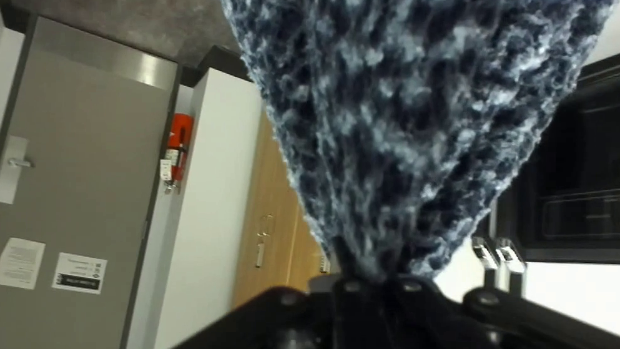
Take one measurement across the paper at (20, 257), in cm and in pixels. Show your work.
True size ~ 28.8 cm
Edge pixels: (13, 287), (25, 239)
Apparent size = sqrt((25 - 13)**2 + (287 - 239)**2) = 49 px
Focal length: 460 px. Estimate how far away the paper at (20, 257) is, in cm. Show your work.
Distance = focal length * true size / apparent size = 460 * 28.8 / 49 = 270.4 cm
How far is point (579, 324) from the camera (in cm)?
10.9
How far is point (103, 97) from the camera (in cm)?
304.3
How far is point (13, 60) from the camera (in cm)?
286.9
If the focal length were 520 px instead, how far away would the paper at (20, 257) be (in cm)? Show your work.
Distance = focal length * true size / apparent size = 520 * 28.8 / 49 = 305.6 cm
